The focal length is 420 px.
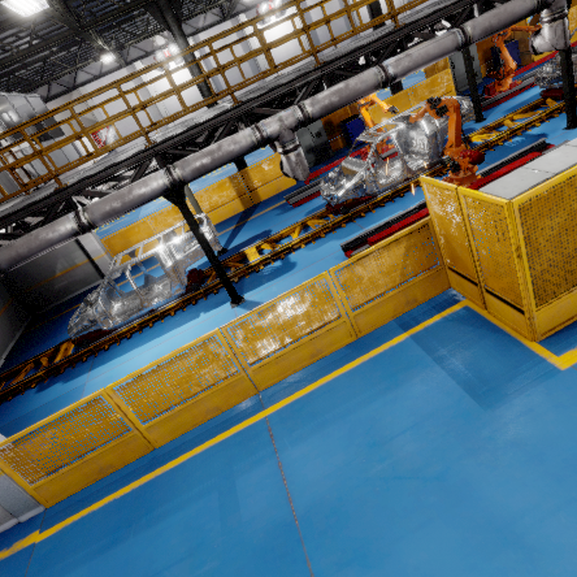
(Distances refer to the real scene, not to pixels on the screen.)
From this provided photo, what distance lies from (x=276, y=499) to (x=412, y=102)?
16611 mm

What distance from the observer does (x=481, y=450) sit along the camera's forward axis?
16.3 feet

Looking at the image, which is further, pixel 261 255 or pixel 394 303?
pixel 261 255

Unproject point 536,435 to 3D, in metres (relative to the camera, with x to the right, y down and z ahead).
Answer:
(2.87, 1.69, 4.82)

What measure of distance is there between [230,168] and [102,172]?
1832 cm

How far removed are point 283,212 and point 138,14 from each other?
1464 centimetres

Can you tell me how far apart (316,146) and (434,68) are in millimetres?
6337

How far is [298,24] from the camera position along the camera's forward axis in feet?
95.8

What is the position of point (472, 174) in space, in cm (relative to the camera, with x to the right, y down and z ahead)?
(434, -269, 952)

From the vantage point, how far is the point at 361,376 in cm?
674

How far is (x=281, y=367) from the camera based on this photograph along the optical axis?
7.40 metres

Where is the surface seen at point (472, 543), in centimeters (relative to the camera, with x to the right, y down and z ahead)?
(185, 254, 425)

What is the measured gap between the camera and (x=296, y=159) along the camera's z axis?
8.88m

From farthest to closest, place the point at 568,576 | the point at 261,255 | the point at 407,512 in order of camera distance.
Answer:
the point at 261,255 → the point at 407,512 → the point at 568,576

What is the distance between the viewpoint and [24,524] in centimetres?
726

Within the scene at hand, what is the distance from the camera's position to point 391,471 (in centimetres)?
523

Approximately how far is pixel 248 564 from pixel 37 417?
731 centimetres

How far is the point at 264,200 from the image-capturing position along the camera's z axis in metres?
17.1

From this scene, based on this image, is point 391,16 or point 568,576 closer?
point 568,576

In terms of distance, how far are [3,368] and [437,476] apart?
13.7 m

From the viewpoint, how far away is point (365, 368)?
22.5 feet

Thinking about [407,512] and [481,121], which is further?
[481,121]

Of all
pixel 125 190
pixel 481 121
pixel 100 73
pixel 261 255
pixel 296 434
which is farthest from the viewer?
pixel 100 73
